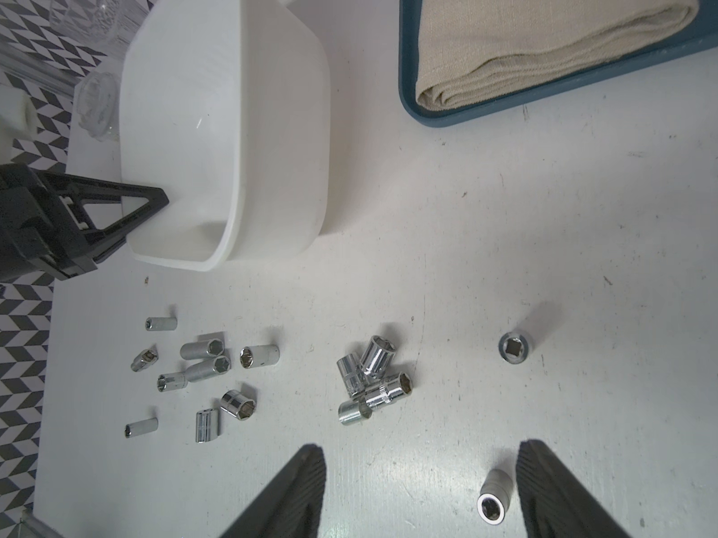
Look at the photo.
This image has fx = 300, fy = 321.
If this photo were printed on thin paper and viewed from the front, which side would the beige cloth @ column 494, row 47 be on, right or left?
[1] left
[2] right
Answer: [2] right
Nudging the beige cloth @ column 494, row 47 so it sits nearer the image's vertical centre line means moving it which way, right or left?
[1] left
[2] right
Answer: [1] left
